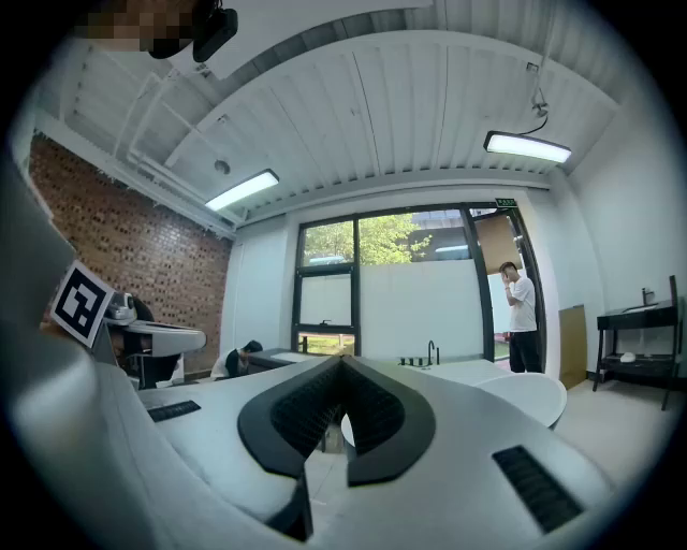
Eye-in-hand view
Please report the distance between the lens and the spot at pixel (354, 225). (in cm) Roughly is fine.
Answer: About 330 centimeters
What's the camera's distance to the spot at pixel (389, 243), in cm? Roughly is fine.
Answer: About 304 centimeters
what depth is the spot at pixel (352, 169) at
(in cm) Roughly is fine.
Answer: About 265 centimeters
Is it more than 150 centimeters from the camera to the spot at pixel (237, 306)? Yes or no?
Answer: Yes
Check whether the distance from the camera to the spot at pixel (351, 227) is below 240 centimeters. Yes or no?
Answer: No
